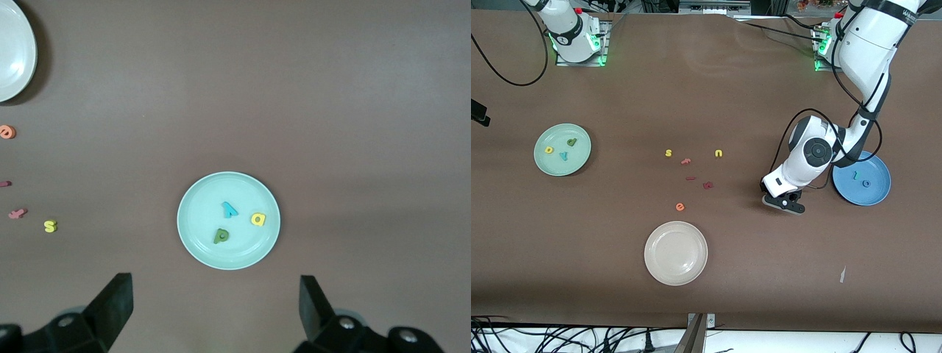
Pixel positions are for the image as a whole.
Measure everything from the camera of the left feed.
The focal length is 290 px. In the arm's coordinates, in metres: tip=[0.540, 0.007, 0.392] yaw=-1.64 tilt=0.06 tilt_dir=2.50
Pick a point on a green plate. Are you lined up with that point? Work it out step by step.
Green plate: at (196, 234)
Going straight down, the gripper lands at: (235, 176)
Offset right in the image ≈ -0.080 m
Offset up in the image ≈ -0.119 m
Image right, in the arm's axes = (cos(yaw), sin(yaw)) = (cos(-1.64), sin(-1.64)) = (-0.069, -0.998)
Image up, in the arm's axes = (-sin(yaw), cos(yaw)) = (0.998, -0.069)
Move = offset right · image right + offset up · image up = -0.080 · (-0.069, -0.998) + (-0.119) · (0.998, -0.069) = (-0.113, 0.088) m
Target = tip + move = (0.540, 0.007) + (-0.113, 0.088) = (0.427, 0.095) m
Distance to move = √((-0.113)² + 0.088²) = 0.143 m
Lined up (within 0.02 m)? 0.143 ≥ 0.02, so no
